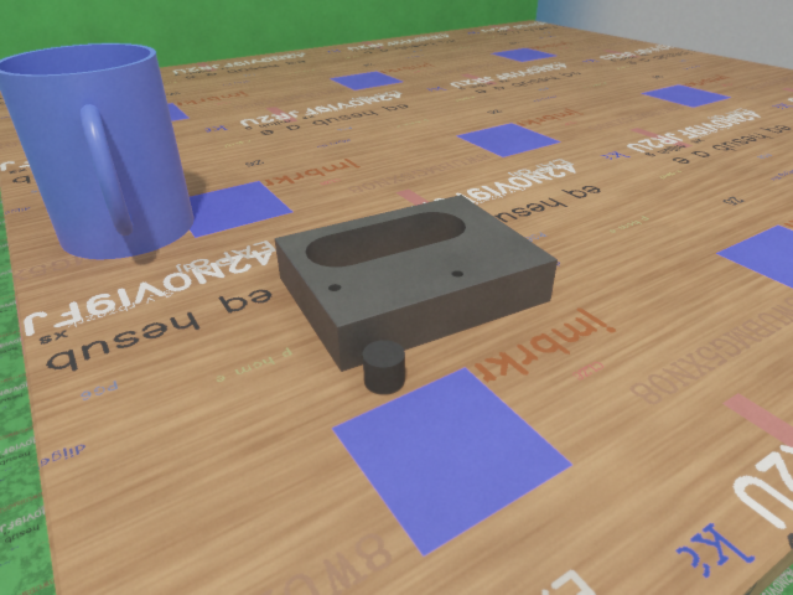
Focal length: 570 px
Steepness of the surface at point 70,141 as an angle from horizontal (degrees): 90 degrees
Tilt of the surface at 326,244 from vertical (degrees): 0 degrees
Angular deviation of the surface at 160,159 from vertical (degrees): 0 degrees
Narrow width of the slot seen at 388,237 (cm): 3.8 cm
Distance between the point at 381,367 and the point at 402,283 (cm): 5.5 cm
